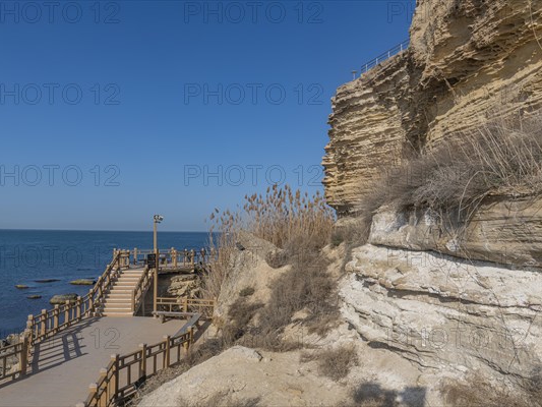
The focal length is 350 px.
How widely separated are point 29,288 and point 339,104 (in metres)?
35.1

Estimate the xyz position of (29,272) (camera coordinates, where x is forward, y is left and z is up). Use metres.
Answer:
(45.24, 30.21, -8.63)

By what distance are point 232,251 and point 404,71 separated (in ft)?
28.1

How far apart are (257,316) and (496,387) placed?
264 inches

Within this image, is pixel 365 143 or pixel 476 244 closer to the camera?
pixel 476 244

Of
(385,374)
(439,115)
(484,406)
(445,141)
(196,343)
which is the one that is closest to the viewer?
(484,406)

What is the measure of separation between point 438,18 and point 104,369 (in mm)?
10012

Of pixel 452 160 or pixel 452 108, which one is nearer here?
pixel 452 160

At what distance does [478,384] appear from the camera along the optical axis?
425 cm

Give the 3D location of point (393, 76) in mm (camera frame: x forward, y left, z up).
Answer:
(10604, -3738, 3869)

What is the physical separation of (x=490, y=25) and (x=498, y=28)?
18cm

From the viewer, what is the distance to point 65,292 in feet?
107

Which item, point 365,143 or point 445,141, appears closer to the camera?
point 445,141

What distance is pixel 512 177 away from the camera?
4240 millimetres

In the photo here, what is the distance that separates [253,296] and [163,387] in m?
4.60

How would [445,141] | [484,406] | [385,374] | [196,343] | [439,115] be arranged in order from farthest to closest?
[196,343] > [439,115] > [445,141] > [385,374] > [484,406]

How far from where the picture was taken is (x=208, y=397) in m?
5.76

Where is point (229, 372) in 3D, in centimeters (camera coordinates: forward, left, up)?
(635, 74, -305)

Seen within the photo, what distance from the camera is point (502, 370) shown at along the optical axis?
13.4ft

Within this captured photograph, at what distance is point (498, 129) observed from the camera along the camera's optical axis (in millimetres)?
4841

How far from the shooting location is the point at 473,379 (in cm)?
435

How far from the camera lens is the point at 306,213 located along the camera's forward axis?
14.5 meters

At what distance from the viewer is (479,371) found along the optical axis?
4.35 metres
